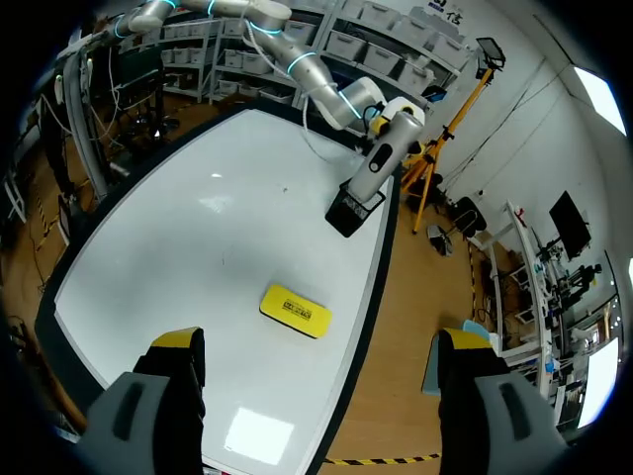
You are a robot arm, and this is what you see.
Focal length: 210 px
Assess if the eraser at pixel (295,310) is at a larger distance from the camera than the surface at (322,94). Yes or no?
No.
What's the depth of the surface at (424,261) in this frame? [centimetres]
About 164.4 centimetres.
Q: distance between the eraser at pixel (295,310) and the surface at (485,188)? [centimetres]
About 290.9 centimetres.
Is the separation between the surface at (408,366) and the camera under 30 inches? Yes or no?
No.
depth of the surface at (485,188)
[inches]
About 80.6 inches.
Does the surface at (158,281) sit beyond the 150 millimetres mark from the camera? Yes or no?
Yes.
